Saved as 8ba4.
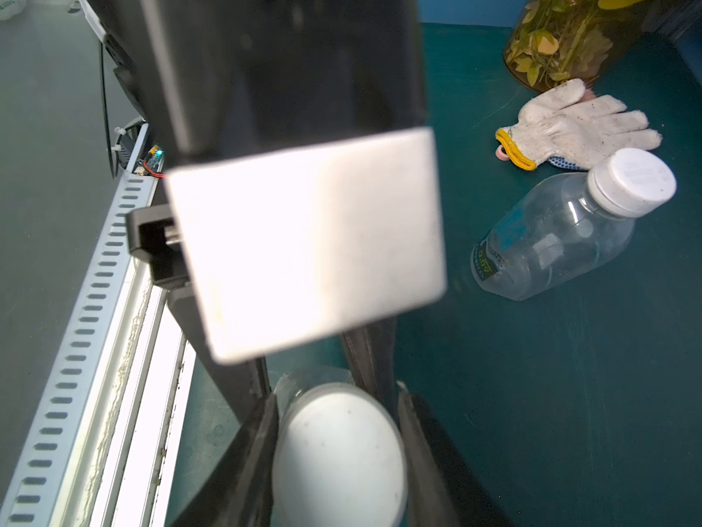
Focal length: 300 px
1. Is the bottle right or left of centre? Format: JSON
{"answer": "right"}
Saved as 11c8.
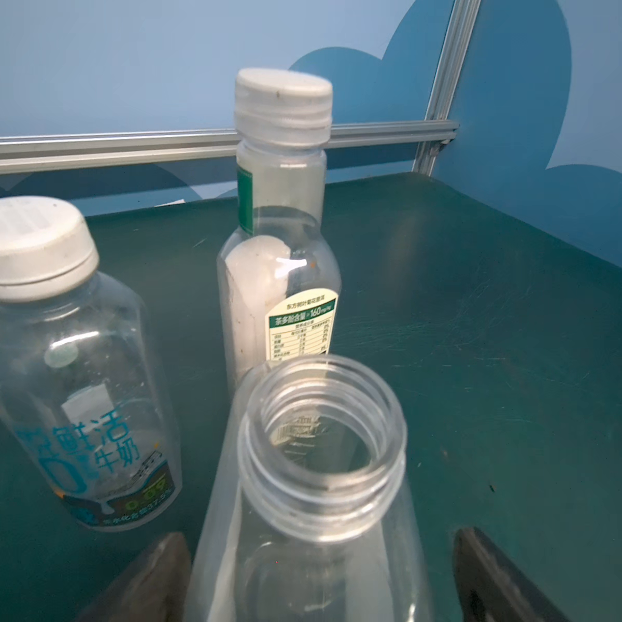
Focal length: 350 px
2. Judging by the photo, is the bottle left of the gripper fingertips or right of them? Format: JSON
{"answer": "left"}
